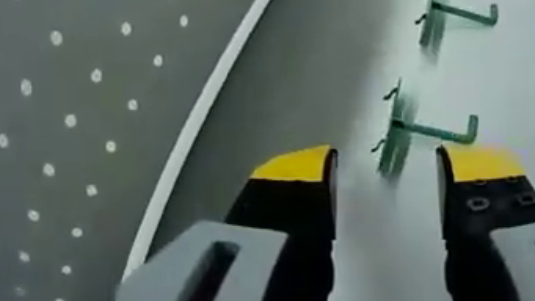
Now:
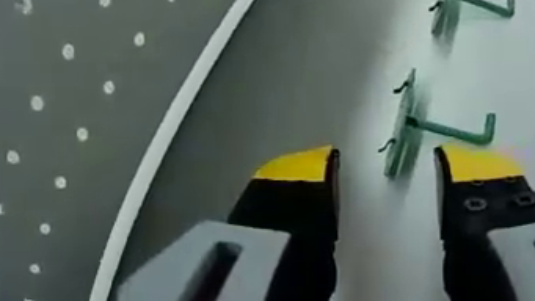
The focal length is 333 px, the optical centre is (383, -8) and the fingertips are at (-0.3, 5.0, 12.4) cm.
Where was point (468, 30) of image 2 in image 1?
[452, 39]
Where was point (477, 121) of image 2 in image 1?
[463, 123]
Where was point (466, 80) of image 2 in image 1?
[452, 86]
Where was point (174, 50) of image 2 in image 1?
[190, 70]
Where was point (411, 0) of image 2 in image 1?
[403, 12]
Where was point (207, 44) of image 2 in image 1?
[218, 63]
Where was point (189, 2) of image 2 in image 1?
[199, 26]
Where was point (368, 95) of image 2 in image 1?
[364, 100]
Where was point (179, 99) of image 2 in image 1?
[195, 113]
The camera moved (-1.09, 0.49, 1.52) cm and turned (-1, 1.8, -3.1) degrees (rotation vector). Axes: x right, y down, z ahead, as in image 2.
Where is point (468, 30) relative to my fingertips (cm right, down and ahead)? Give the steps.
Match in image 1: (452, 39)
Lens distortion: small
Corrected for the turn = (452, 39) rotated by (1, -1.8, 3.1) degrees = (439, 36)
Disparity in x = 439 − 468 = -29 px
Pixels from centre = 439 − 383 = 56 px
Depth = (focal length × move right − pixels from centre × move ahead) / disparity = (333 × (-1.09) − 56 × 1.52) / (-29) = (-362.97 − 85.12) / (-29) = -448.09 / (-29) = 15.5 cm
Right of the camera = (x − centre x) × depth / focal length = (468 − 383) × 15.5 / 333 = 4.0 cm
Down from the camera = (y − centre y) × depth / focal length = (30 − (-8)) × 15.5 / 333 = 1.8 cm
Offset = (right, down, depth) − fingertips = (4.0, 1.8, 15.5) − (-0.3, 5.0, 12.4) = (4.3, -3.2, 3.1) cm
Would the fingertips close on that exact spot? no
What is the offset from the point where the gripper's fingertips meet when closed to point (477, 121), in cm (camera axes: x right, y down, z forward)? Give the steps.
Match in image 1: (463, 123)
Lens distortion: too large to triangulate
Depth by eye ≈ 13.1 cm
Right of the camera ≈ 4.0 cm
Down from the camera ≈ 5.5 cm
Offset = (right, down, depth) − fingertips = (4.0, 5.5, 13.1) − (-0.3, 5.0, 12.4) = (4.3, 0.5, 0.7) cm
Would the fingertips close on that exact spot? maybe
